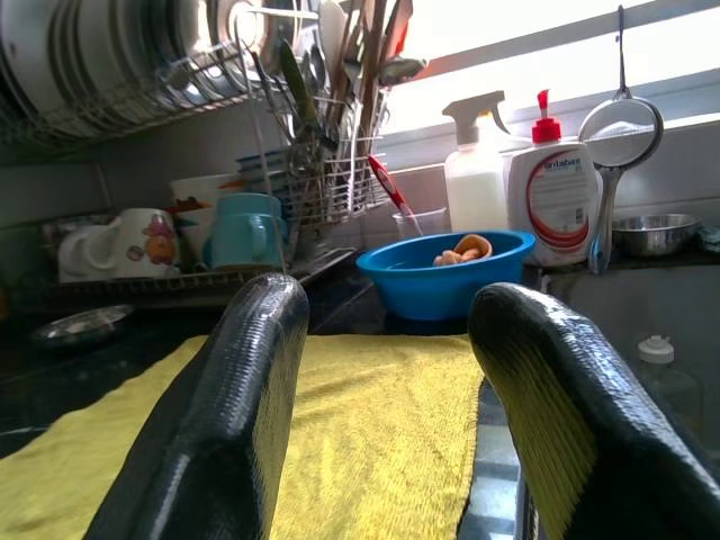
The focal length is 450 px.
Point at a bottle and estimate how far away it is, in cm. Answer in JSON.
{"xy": [474, 168], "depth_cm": 53.5}
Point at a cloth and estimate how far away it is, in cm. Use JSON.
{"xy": [378, 466], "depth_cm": 21.4}
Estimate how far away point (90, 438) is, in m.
0.297
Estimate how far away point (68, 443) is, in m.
0.294
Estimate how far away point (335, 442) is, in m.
0.240
